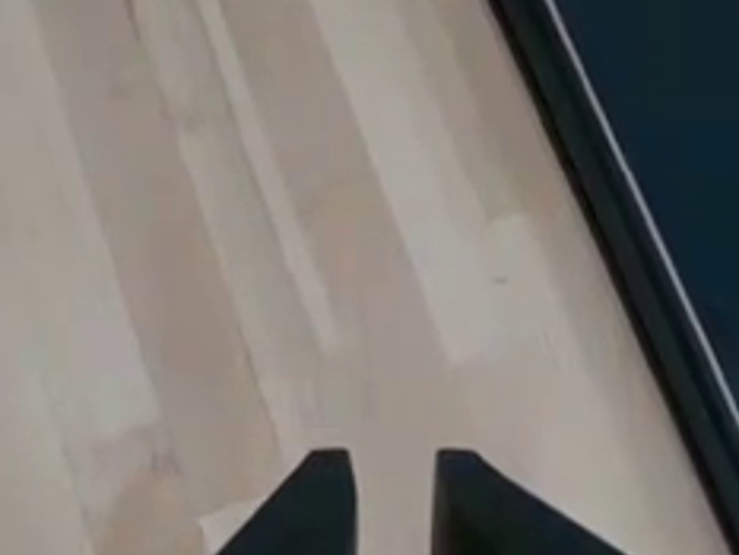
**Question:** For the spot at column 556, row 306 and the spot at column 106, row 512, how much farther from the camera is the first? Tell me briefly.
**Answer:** The spot at column 556, row 306 is farther by 8.7 centimeters.

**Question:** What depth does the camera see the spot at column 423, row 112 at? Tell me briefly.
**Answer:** It's 55.2 centimeters away.

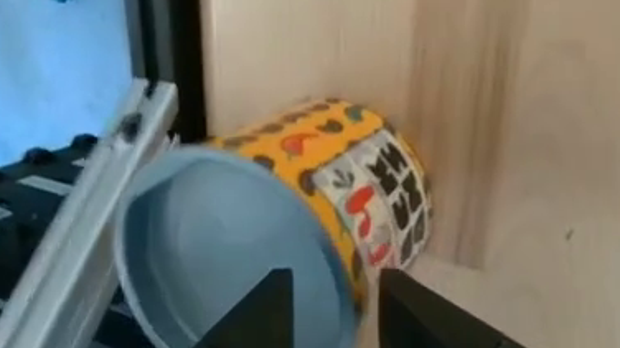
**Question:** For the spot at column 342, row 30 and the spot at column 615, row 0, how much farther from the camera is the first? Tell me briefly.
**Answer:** The spot at column 342, row 30 is farther by 3.4 centimeters.

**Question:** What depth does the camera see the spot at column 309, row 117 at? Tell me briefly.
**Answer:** It's 14.0 centimeters away.

